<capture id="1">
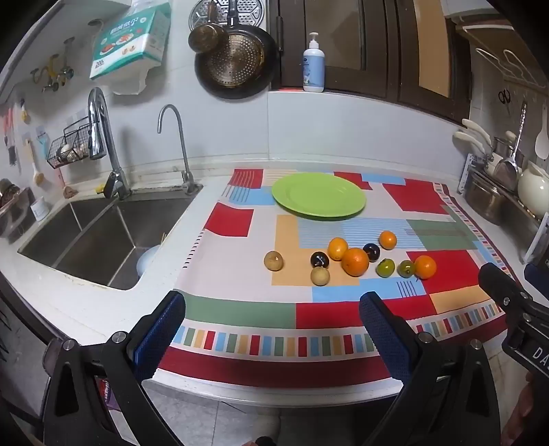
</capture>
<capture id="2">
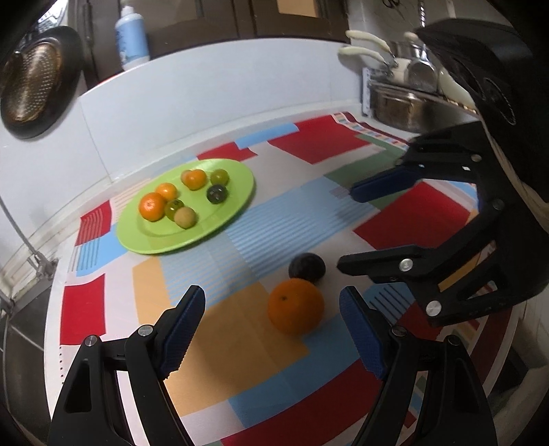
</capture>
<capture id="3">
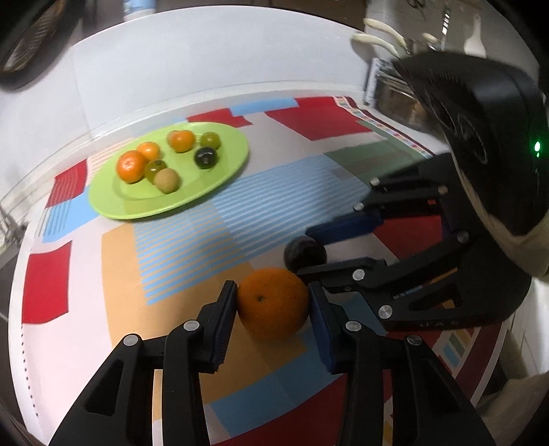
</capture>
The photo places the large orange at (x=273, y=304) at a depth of 9.8 cm.
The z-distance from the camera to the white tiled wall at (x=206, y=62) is 27.9 cm.
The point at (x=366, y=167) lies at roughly 25.9 cm from the camera.
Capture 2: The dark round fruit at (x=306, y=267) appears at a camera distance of 16.3 cm.
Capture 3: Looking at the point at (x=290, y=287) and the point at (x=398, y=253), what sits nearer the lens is the point at (x=290, y=287).
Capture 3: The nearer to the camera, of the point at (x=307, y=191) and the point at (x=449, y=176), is the point at (x=449, y=176).
